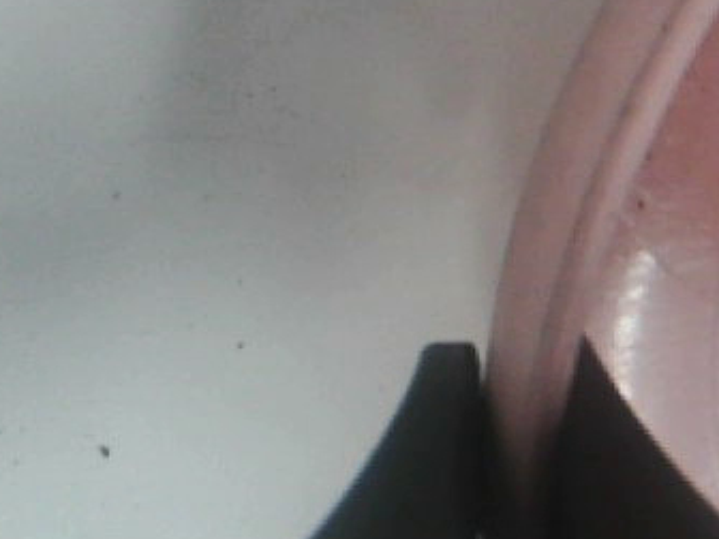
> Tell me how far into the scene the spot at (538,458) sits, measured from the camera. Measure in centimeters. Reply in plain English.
The camera is separated from the spot at (538,458) by 9.8 centimeters.
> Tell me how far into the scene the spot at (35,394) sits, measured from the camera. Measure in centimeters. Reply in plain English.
The camera sees the spot at (35,394) at a depth of 15.9 centimeters.
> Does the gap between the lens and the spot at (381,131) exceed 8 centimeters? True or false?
True
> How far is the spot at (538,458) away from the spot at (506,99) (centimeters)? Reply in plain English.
The real-world distance between the spot at (538,458) and the spot at (506,99) is approximately 8.0 centimeters.
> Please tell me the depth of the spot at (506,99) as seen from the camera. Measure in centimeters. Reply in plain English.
In camera coordinates, the spot at (506,99) has a depth of 16.5 centimeters.
